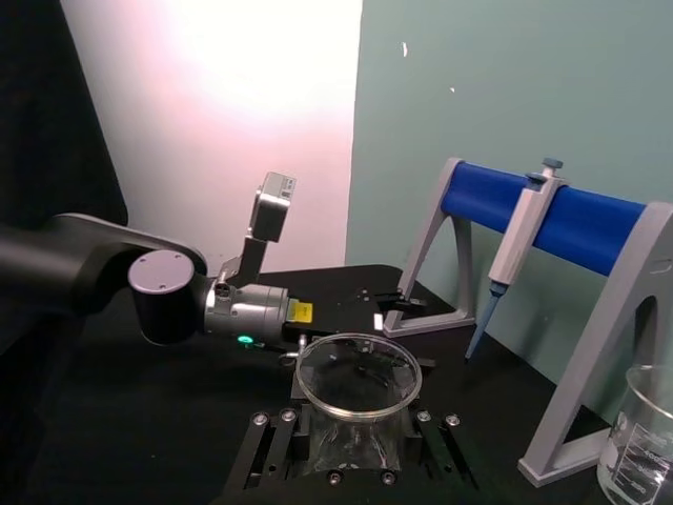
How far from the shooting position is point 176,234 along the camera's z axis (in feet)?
3.496

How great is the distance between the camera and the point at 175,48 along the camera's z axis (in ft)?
3.013

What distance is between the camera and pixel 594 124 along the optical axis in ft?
1.576

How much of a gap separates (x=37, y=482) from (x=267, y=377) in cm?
24.2

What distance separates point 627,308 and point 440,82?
535mm

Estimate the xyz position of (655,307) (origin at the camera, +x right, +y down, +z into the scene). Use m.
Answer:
(0.292, 0.050, 0.372)

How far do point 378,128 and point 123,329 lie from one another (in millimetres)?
689

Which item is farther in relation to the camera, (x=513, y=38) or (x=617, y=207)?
(x=513, y=38)

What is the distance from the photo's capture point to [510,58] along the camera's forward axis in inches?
23.26

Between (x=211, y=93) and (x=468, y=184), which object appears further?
(x=211, y=93)

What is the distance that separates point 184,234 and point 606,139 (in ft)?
3.036

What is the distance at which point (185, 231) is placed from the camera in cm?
107.0

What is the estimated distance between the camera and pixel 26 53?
0.675 m

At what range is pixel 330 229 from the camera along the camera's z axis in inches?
46.59

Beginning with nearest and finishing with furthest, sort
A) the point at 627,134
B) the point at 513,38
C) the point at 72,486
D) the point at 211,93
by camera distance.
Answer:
the point at 72,486 < the point at 627,134 < the point at 513,38 < the point at 211,93

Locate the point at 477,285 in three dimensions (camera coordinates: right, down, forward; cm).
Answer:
(24.0, 5.5, 69.0)

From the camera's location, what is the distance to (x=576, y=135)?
503 millimetres

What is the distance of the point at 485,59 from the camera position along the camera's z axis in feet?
2.092

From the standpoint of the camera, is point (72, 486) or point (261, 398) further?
point (261, 398)

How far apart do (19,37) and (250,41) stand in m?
0.453

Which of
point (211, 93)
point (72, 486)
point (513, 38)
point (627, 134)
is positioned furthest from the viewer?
point (211, 93)

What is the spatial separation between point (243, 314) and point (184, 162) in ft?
2.407

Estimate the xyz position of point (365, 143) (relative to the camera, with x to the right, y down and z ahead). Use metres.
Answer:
(0.080, -0.277, 1.049)
